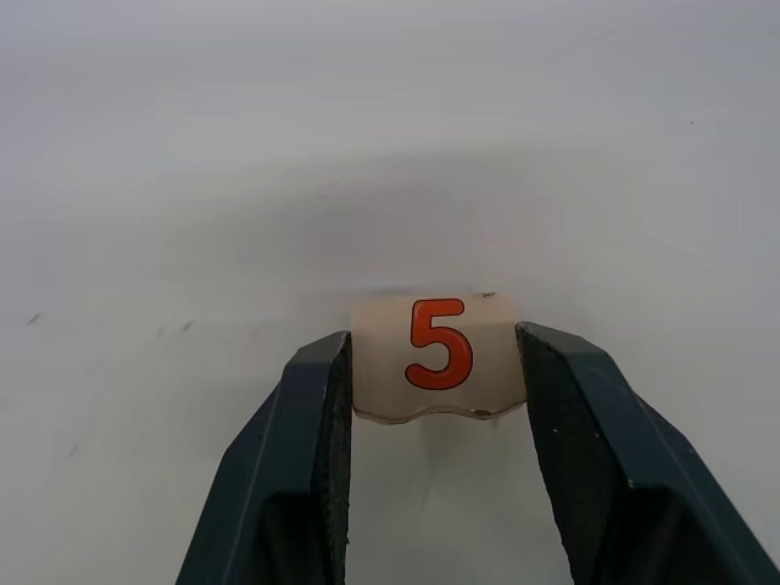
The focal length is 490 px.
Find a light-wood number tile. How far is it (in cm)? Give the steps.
Location: (439, 356)
Edge pixels: (433, 297), (440, 412)
Apparent size = √((440 - 433)² + (412 - 297)²) = 115 px
Physical size ≈ 2.5 cm
Distance from the camera = focal length × physical size / apparent size = 490 × 2.5 / 115 = 10.7 cm
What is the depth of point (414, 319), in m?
0.104
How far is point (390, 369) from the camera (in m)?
0.099
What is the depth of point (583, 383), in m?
0.070
